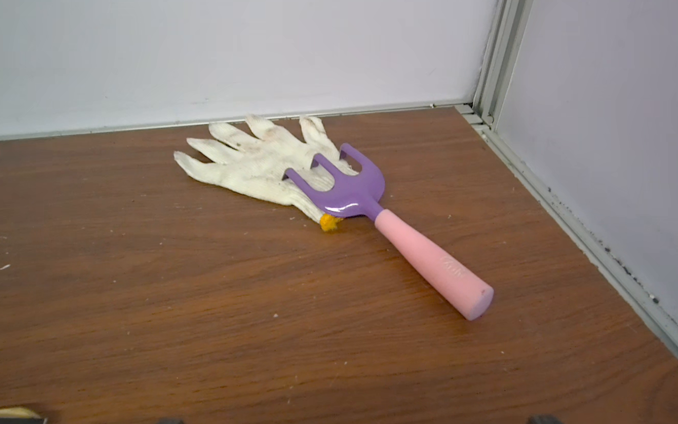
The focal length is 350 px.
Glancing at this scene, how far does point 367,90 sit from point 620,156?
309 millimetres

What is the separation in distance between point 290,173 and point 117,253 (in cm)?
15.9

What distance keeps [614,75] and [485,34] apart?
0.194m

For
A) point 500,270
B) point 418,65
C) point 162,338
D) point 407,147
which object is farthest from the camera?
point 418,65

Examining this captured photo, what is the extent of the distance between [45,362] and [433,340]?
24.6 cm

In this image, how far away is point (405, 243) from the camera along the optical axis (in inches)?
10.41

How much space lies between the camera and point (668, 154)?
30.6cm

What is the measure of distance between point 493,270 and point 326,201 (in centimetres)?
14.8

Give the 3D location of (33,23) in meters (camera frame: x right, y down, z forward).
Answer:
(-0.328, -0.187, 0.381)

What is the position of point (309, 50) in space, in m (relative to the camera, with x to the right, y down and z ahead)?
(-0.038, -0.195, 0.460)

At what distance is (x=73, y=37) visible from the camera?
0.395m

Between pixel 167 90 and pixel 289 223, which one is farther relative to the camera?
pixel 167 90

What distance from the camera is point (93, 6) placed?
15.17 inches

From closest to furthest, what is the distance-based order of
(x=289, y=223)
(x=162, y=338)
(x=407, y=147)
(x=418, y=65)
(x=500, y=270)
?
(x=162, y=338) → (x=500, y=270) → (x=289, y=223) → (x=407, y=147) → (x=418, y=65)

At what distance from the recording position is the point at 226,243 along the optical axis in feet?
0.955

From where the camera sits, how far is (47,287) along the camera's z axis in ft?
0.841

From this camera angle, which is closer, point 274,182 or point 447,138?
point 274,182

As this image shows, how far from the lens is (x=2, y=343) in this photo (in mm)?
221

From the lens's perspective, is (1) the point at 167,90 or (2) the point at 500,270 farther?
(1) the point at 167,90

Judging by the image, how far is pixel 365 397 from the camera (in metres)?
0.199

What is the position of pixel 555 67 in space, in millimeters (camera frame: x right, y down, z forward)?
(268, -165, 432)

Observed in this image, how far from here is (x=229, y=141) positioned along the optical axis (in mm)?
407

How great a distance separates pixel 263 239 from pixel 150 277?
3.53 inches
